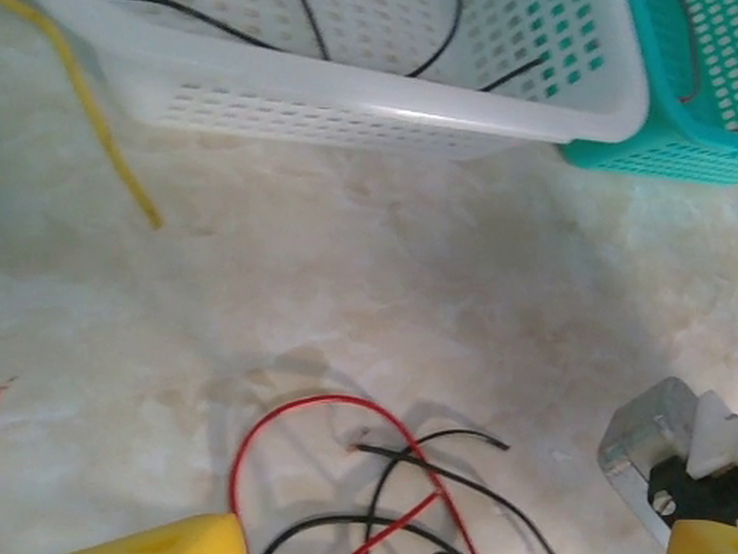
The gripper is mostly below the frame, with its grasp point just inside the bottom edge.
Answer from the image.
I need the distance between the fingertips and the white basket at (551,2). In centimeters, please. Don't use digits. thirty-two centimetres
